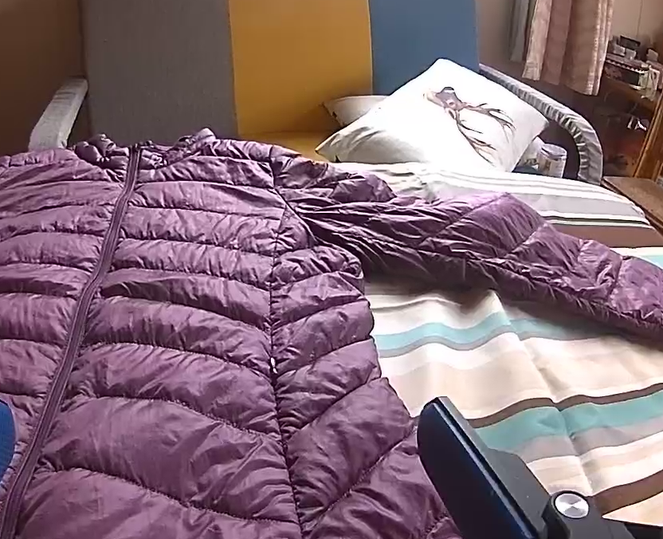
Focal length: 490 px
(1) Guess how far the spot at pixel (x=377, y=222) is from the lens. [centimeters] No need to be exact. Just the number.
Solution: 46
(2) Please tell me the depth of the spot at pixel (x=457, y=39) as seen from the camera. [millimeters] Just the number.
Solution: 1303
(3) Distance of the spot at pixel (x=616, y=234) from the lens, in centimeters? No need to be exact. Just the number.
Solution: 58
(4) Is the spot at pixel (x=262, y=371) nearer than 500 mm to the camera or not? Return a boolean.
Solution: True
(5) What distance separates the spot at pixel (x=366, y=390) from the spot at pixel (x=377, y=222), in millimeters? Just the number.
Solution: 203
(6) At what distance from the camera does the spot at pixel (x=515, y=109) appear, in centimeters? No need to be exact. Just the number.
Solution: 103
